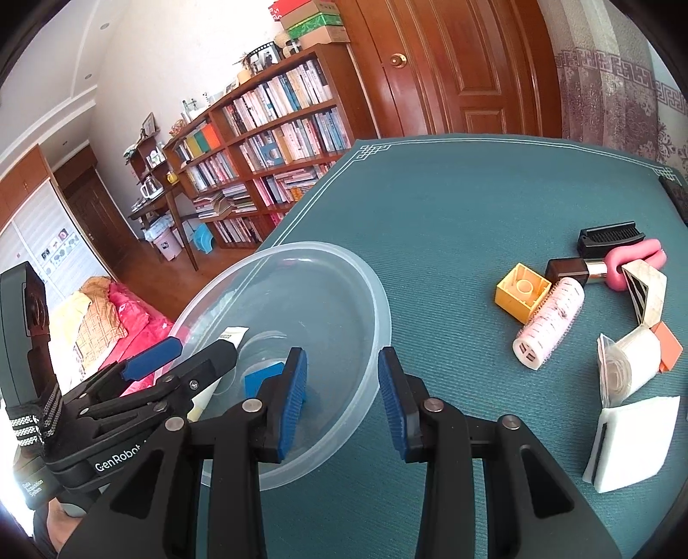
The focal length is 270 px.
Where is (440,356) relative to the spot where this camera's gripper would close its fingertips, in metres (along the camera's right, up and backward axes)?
(0.068, -0.011, -0.037)

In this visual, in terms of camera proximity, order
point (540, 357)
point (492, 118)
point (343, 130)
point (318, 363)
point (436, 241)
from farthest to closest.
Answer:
point (343, 130), point (492, 118), point (436, 241), point (318, 363), point (540, 357)

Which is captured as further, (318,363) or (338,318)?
(338,318)

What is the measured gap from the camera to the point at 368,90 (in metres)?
0.957

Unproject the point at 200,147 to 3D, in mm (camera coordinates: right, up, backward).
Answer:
(-1006, 1009, -1521)

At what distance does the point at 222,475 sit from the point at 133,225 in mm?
5165

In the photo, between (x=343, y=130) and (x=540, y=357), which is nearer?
(x=540, y=357)

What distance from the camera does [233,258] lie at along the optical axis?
1.992m

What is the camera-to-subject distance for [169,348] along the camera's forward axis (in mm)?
182

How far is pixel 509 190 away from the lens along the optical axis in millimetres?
258

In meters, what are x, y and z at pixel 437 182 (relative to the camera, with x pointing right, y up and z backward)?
(0.133, 0.143, -0.322)

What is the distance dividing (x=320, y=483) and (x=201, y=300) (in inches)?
8.59

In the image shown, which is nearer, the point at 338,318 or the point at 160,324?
the point at 338,318

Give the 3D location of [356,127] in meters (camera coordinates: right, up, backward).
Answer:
(0.073, 0.671, -0.970)

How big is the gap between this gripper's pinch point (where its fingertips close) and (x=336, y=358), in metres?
0.066

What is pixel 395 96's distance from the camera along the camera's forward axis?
922 millimetres

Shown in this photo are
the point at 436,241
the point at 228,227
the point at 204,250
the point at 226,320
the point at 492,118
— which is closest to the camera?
the point at 436,241

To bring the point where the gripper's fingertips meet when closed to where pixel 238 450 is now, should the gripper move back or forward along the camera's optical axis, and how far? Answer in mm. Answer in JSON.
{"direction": "back", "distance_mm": 73}

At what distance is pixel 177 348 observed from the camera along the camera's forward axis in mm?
189

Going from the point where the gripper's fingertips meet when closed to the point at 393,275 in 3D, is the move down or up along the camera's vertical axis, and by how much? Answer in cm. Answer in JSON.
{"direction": "up", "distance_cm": 4.6}

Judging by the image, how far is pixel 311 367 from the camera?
19.5cm

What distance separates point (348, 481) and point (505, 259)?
212 millimetres

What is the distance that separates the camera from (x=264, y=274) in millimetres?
272

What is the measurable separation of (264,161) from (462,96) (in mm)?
1094

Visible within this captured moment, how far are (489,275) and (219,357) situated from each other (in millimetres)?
209

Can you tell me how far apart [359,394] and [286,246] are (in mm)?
170

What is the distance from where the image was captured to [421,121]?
0.961m
